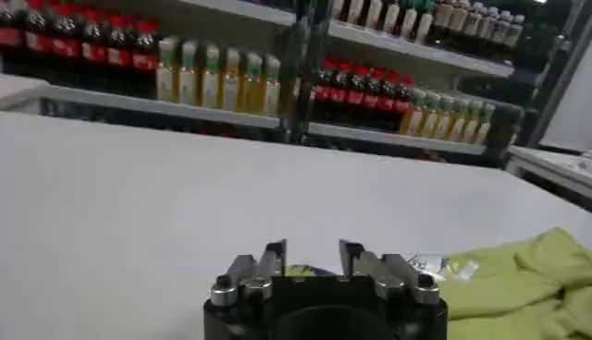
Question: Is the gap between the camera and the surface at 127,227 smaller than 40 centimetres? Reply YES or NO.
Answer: YES.

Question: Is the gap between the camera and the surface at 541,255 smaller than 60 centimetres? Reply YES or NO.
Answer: YES.

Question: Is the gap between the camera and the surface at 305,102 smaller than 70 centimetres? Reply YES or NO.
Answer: NO.

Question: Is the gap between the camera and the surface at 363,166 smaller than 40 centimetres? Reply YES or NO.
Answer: NO.

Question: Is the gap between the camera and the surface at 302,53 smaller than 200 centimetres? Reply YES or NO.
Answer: YES.

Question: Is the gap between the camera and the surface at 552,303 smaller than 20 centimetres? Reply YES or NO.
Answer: NO.

